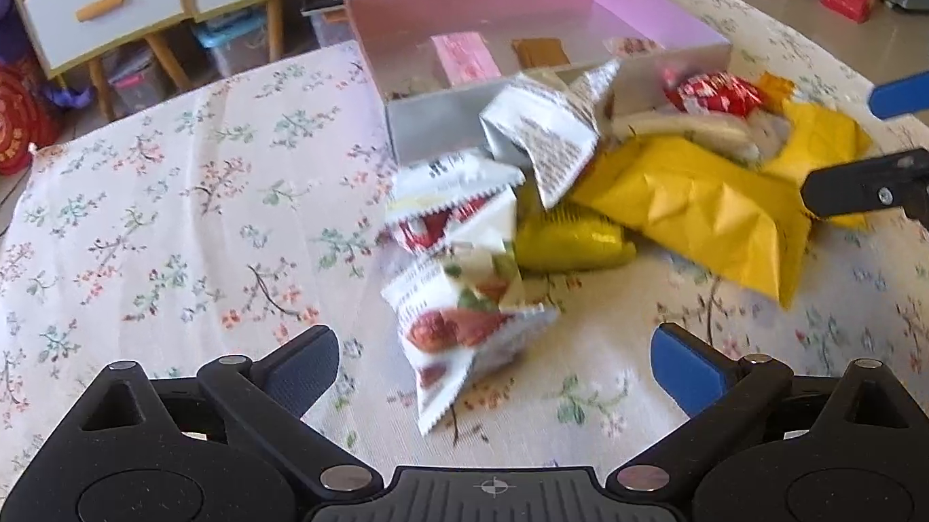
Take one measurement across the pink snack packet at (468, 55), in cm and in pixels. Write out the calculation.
Physical size ≈ 3.3 cm
Opposite edges: (443, 66), (486, 48)
Apparent size = √((486 − 443)² + (66 − 48)²) = 47 px
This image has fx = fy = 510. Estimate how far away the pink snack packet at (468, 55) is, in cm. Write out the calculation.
Distance from the camera = focal length × physical size / apparent size = 510 × 3.3 / 47 = 35.8 cm
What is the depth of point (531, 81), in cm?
24.0
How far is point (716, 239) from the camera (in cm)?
22.2
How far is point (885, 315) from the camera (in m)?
0.211
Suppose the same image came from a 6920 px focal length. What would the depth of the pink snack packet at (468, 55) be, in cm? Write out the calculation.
Distance from the camera = focal length × physical size / apparent size = 6920 × 3.3 / 47 = 485.9 cm
